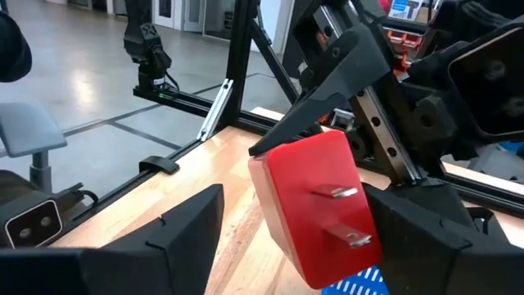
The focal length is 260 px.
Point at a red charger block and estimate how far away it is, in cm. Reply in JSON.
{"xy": [304, 173], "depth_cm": 8.8}
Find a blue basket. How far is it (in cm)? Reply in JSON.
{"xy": [364, 283], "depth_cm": 26.2}
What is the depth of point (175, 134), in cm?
232.8
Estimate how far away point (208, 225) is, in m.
0.085
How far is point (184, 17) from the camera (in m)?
4.988
